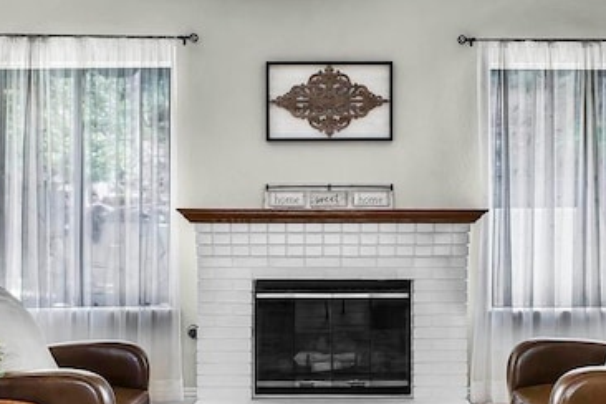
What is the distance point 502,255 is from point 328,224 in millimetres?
1124

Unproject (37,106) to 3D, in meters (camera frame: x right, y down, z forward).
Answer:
(-1.64, -0.59, 5.38)

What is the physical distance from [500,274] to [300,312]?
50.4 inches

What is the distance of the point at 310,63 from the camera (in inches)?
214

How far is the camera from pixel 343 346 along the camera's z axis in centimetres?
510

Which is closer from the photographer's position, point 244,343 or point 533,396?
point 533,396

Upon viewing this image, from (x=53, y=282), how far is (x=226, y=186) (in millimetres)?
1209

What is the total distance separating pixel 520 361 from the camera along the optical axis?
3626 millimetres

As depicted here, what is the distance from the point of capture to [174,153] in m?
5.40

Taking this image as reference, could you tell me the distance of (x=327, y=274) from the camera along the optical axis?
5.17 metres

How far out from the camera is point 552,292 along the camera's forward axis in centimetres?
533

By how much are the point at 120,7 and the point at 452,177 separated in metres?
2.35

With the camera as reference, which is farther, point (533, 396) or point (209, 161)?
point (209, 161)

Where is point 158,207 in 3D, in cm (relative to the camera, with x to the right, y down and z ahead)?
(-90, 4, 539)

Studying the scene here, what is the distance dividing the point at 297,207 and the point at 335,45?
107 cm

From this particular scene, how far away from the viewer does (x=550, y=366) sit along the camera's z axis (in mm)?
3634

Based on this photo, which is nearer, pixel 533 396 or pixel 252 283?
pixel 533 396

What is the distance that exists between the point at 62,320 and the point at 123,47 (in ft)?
5.68

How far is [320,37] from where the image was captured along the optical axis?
5.47 meters

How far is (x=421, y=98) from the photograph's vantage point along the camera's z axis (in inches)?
214

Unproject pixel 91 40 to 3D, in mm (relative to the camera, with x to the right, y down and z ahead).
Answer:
(-1309, -1001, 5411)
